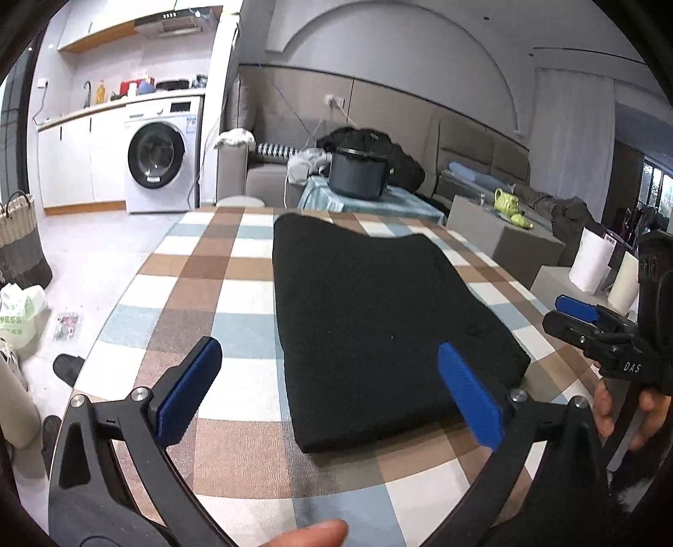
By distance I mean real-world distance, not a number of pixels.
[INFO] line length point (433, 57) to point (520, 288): 130.7 inches
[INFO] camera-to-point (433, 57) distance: 89.3 inches
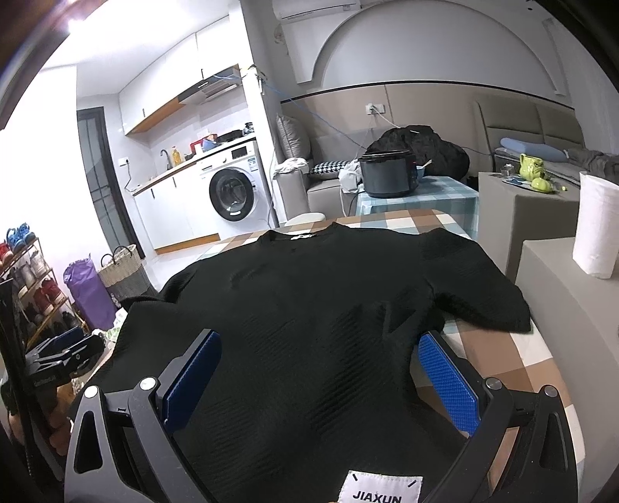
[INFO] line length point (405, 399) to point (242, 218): 98.9 inches
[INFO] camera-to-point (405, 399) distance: 6.9 inches
